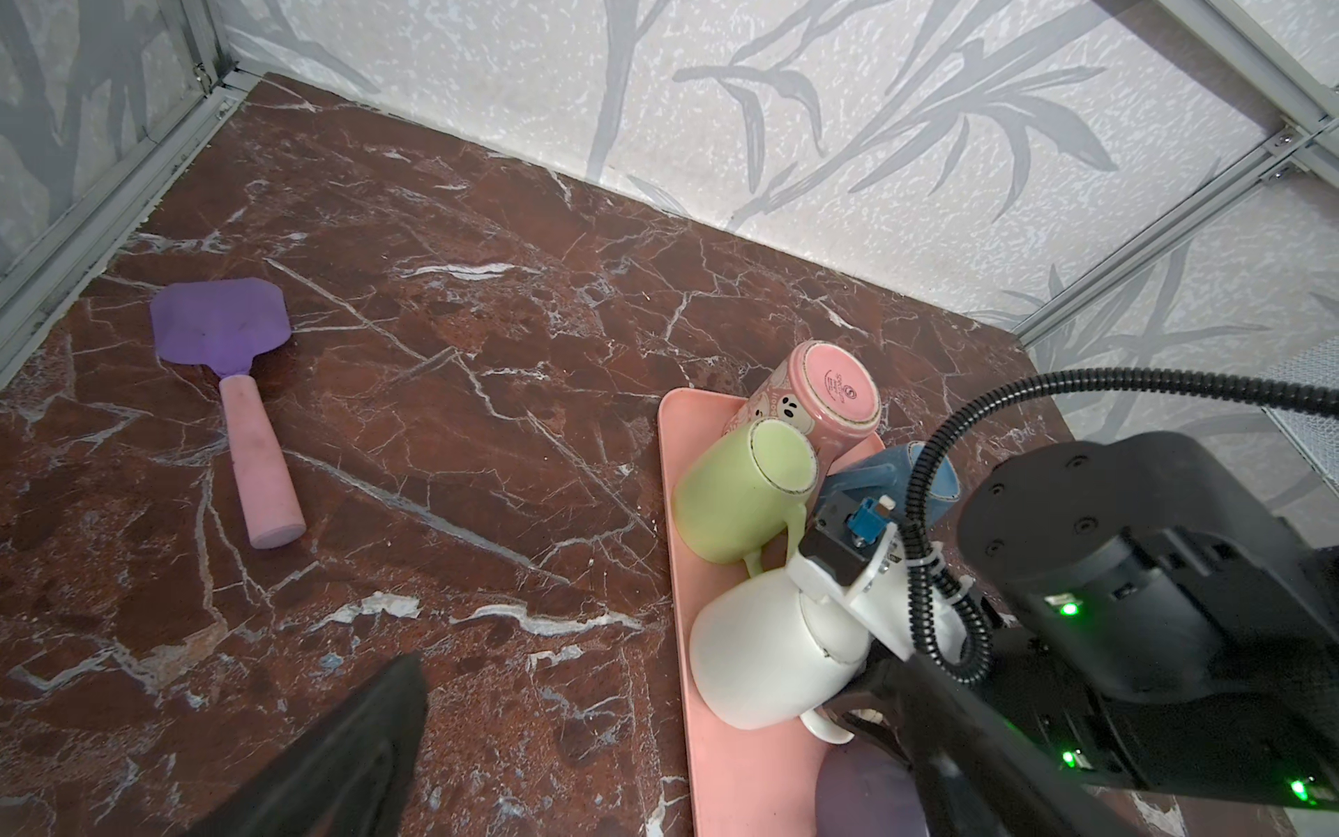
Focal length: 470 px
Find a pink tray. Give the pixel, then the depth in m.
(x=740, y=768), 0.312m
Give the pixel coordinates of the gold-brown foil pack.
No gold-brown foil pack in this image
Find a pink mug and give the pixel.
(x=818, y=398)
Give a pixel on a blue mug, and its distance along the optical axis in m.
(x=884, y=471), 0.385m
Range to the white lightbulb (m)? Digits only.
Not in the image
